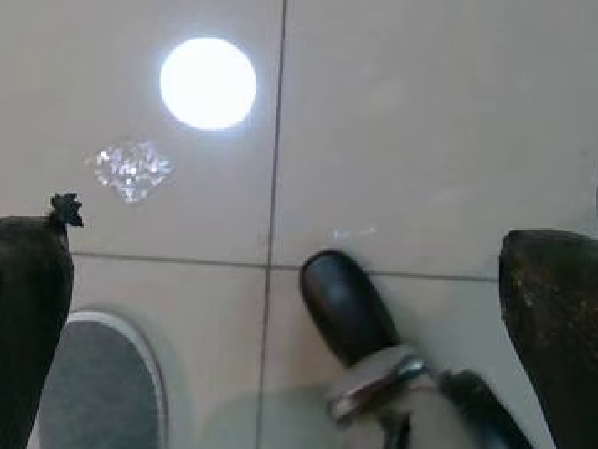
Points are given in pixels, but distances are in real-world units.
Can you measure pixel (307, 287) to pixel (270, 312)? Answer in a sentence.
Pixel (307, 287) and pixel (270, 312) sit about 2.0 in from each other.

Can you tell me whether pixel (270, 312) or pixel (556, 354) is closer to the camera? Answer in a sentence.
Of pixel (556, 354) and pixel (270, 312), the one nearer the lens is pixel (556, 354).

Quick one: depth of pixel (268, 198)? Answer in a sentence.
Pixel (268, 198) is at a depth of 25.3 in.

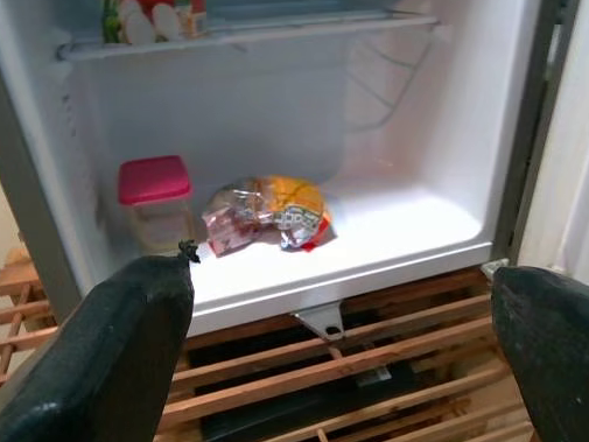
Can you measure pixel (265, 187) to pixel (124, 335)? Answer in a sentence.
Pixel (265, 187) and pixel (124, 335) sit about 16.0 in from each other.

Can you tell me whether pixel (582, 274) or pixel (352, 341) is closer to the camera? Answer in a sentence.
Of pixel (352, 341) and pixel (582, 274), the one nearer the lens is pixel (582, 274).

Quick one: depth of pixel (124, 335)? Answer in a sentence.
Pixel (124, 335) is at a depth of 2.6 in.

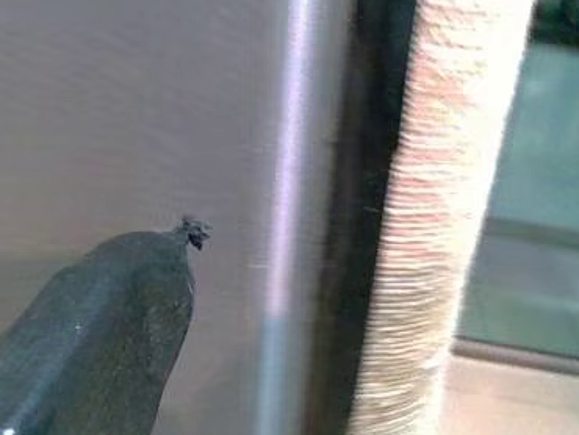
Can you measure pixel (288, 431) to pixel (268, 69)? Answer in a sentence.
Pixel (288, 431) and pixel (268, 69) sit about 3.5 in from each other.

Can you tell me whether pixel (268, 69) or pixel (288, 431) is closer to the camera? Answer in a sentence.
Of pixel (288, 431) and pixel (268, 69), the one nearer the lens is pixel (268, 69).

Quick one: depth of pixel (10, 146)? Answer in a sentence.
Pixel (10, 146) is at a depth of 5.0 in.

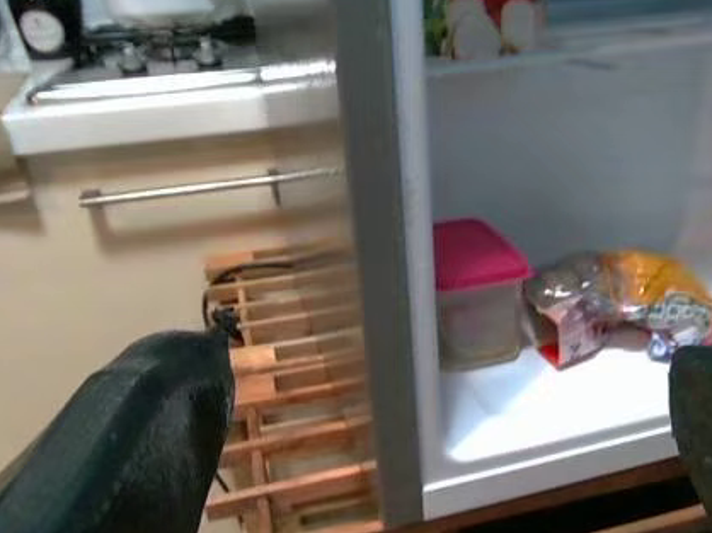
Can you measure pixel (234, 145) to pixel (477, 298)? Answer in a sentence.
Pixel (234, 145) and pixel (477, 298) sit about 14.2 in from each other.

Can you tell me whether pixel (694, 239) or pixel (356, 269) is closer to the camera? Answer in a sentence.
Of pixel (356, 269) and pixel (694, 239), the one nearer the lens is pixel (356, 269).

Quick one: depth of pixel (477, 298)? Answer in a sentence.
Pixel (477, 298) is at a depth of 16.1 in.

